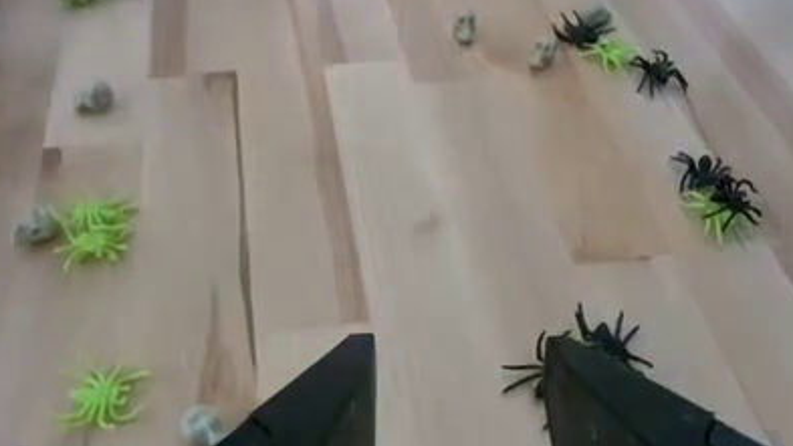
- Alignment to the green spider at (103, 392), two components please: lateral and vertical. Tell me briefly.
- 11.3 centimeters to the left and 6.6 centimeters down, then it's aligned.
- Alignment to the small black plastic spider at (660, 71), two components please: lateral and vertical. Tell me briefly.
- 12.6 centimeters to the right and 2.6 centimeters up, then it's aligned.
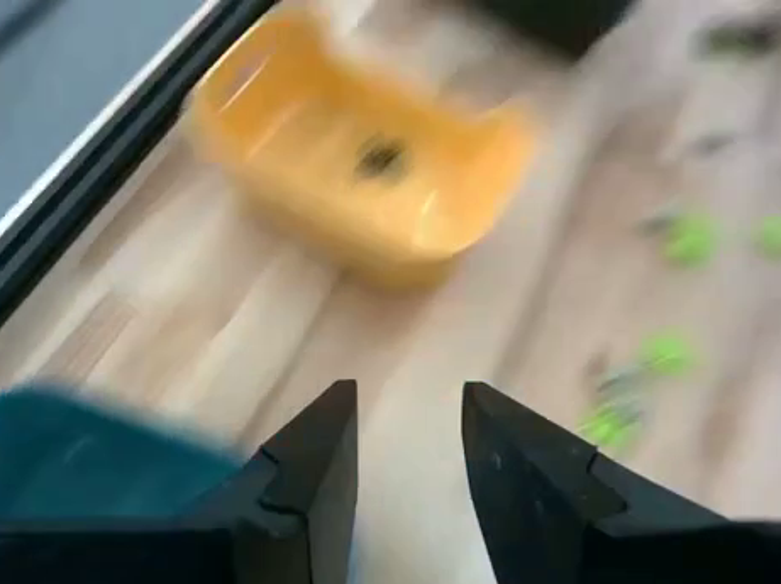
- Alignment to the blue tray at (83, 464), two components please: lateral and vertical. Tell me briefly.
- 13.7 centimeters to the left and 9.6 centimeters down, then it's aligned.
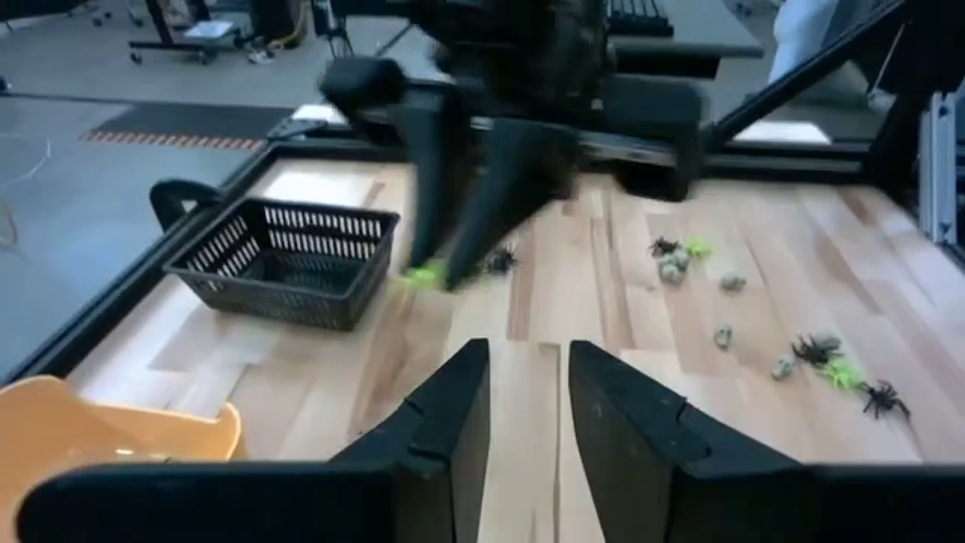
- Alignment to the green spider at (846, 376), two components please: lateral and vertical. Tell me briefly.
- 24.6 centimeters to the right and 13.0 centimeters down, then it's aligned.
